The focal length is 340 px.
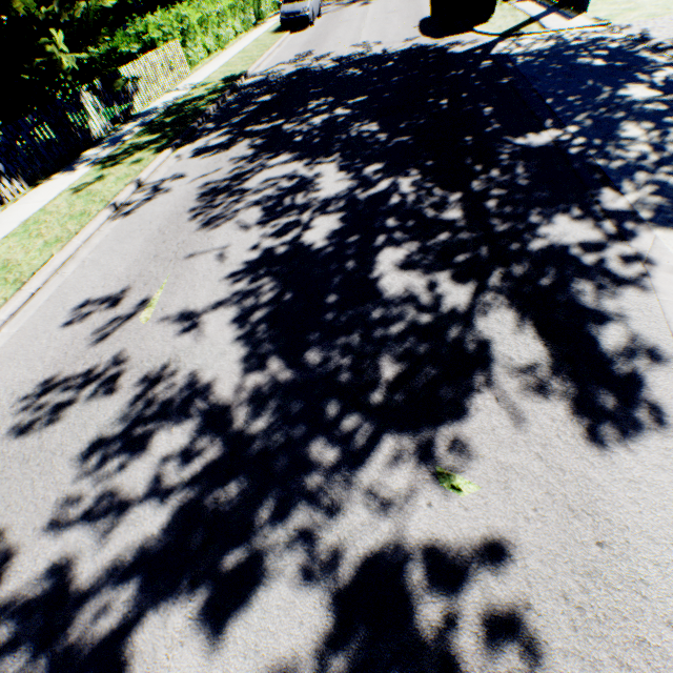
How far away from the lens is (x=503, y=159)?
5.95 meters

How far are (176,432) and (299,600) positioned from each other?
1.93 meters

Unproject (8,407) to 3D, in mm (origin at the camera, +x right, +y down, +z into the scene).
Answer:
(-3877, 840, 3982)

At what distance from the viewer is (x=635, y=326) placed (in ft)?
11.0

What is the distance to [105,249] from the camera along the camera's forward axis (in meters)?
6.18

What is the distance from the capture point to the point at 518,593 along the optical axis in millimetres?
2219

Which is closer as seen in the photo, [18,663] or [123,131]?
[18,663]

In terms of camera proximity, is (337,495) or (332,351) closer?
(337,495)

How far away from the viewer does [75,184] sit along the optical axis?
27.5 ft

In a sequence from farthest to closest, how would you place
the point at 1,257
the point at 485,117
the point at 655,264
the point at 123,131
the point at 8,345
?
1. the point at 123,131
2. the point at 485,117
3. the point at 1,257
4. the point at 8,345
5. the point at 655,264

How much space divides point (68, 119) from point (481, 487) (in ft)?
45.6

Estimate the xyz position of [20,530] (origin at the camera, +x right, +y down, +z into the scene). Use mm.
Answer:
(-2810, 1725, 2992)

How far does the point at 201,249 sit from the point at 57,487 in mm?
3787

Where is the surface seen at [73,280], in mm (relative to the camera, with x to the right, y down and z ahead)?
(-4437, -948, 5668)

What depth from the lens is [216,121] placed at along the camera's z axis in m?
10.4

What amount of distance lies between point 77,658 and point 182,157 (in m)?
9.71

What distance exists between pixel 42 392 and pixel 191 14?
20.8 m

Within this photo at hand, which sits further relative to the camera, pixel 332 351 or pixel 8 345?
pixel 8 345

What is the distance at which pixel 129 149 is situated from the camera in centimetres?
952

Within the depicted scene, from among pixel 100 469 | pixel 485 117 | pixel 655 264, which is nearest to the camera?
pixel 100 469

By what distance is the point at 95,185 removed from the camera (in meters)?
8.09

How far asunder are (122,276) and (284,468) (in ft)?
14.7

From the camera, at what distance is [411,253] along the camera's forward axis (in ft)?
15.3
